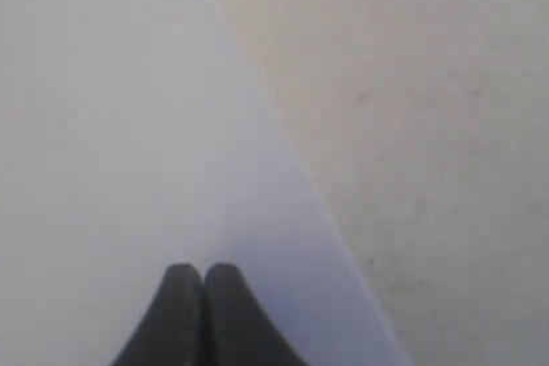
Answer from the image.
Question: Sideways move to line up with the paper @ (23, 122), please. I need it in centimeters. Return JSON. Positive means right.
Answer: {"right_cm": -4.0}

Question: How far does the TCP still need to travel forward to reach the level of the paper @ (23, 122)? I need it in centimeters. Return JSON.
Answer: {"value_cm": 4.2}

